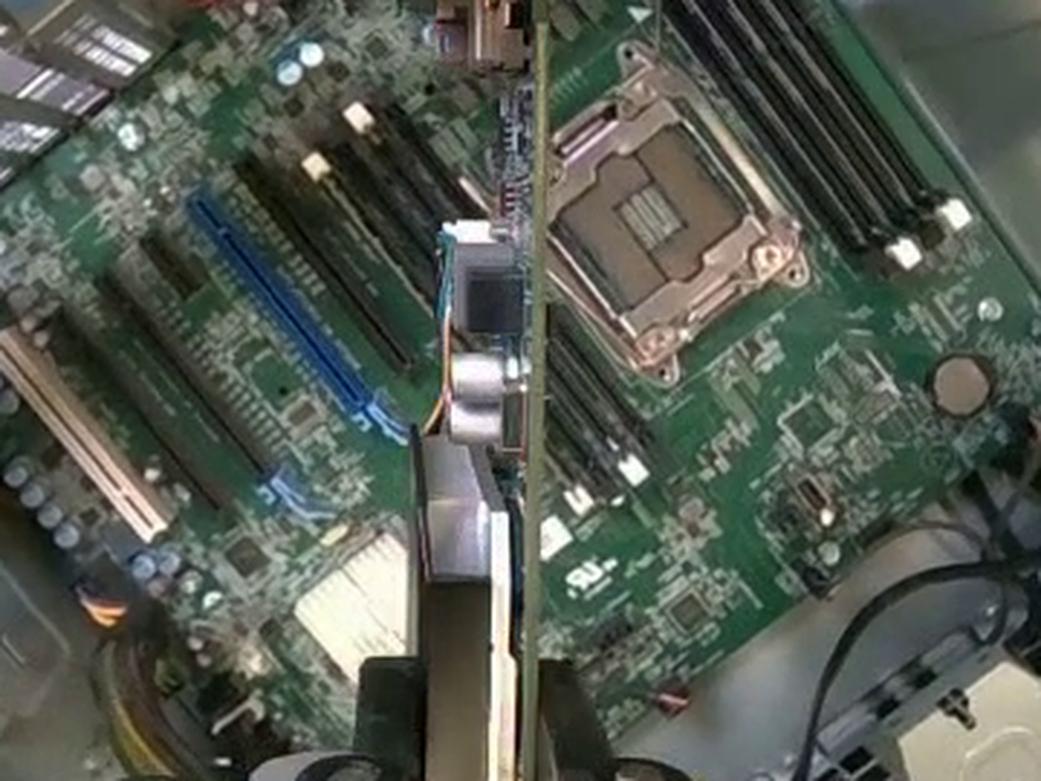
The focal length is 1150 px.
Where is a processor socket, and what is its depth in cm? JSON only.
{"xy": [666, 221], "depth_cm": 38.3}
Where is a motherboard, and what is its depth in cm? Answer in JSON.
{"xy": [186, 331], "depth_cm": 38.8}
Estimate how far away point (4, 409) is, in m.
0.385
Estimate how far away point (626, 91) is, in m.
0.375
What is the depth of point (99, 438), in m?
0.385
